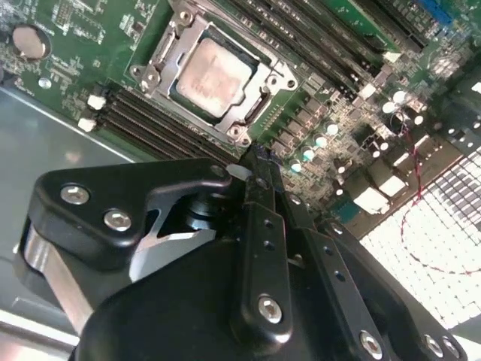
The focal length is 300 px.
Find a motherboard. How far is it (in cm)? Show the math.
Position in the image: (326, 82)
Endpoints: (47, 107), (433, 107)
Size in the image = 433 - 47 = 386 px
True size ≈ 28.8 cm
Distance = focal length * true size / size in the image = 300 * 28.8 / 386 = 22.4 cm
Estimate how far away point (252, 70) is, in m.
0.201
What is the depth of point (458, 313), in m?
0.156
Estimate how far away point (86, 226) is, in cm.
6.5
